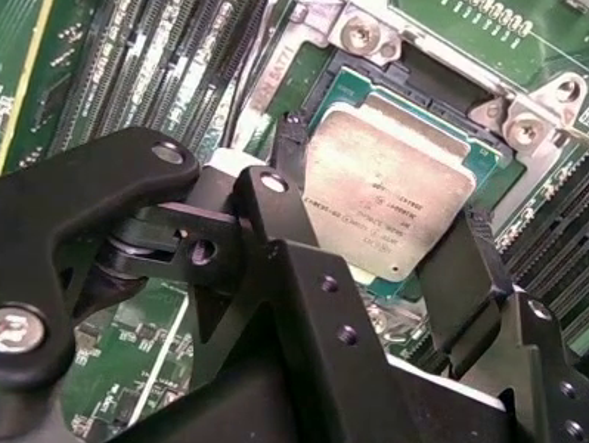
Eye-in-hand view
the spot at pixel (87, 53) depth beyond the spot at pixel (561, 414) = 4.9 cm.
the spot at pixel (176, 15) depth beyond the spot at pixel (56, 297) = 6.1 cm.
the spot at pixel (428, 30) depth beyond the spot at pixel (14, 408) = 6.8 cm.
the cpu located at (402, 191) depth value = 14.2 cm.
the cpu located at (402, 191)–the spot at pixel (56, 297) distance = 9.1 cm.
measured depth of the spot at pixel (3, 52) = 14.3 cm.
